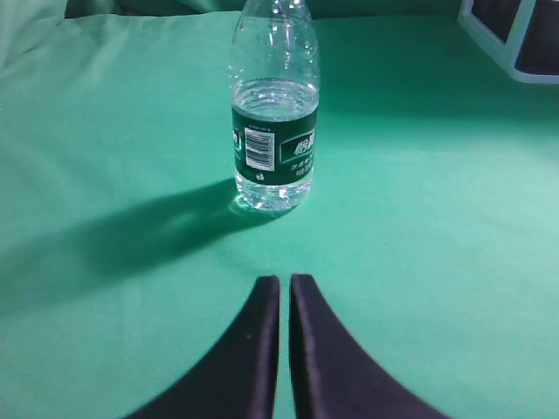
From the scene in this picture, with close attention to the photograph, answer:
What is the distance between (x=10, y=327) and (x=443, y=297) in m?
0.263

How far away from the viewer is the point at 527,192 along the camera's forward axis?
350 millimetres

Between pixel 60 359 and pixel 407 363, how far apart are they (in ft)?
0.633

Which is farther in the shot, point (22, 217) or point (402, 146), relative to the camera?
point (402, 146)

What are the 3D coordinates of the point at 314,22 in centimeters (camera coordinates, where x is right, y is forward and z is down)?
(5.3, 65.3, -26.2)

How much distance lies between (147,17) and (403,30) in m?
0.390

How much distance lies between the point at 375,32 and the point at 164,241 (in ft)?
1.517

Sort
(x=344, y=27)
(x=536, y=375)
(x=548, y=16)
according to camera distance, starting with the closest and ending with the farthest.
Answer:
1. (x=536, y=375)
2. (x=548, y=16)
3. (x=344, y=27)

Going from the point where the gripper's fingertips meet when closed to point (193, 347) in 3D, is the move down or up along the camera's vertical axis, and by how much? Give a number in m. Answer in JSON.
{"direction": "down", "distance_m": 0.055}

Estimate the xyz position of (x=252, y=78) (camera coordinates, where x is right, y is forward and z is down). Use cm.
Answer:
(-1.7, 27.0, -7.3)

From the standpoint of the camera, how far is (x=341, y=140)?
1.338 feet

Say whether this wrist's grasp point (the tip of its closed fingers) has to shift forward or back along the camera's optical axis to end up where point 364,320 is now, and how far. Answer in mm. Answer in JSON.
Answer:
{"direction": "forward", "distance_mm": 139}

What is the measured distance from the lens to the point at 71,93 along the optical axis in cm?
48.1

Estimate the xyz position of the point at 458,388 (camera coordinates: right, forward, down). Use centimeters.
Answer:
(9.5, 22.9, 10.2)

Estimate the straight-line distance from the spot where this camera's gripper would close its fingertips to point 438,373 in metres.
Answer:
0.156

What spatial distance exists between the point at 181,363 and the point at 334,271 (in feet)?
0.366

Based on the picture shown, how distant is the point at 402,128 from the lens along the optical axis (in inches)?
16.70

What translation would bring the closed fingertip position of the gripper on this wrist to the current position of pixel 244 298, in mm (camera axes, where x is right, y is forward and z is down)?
(-24, 151, 33)

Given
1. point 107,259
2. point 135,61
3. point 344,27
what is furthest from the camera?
point 344,27

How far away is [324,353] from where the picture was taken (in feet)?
0.259

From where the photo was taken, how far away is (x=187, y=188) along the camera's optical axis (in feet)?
1.165

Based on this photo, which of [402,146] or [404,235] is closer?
[404,235]

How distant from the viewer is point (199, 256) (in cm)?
29.9

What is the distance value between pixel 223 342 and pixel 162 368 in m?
0.177

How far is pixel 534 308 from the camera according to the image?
26.5cm

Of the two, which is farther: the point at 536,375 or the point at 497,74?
the point at 497,74

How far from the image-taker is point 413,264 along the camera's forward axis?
0.293 m
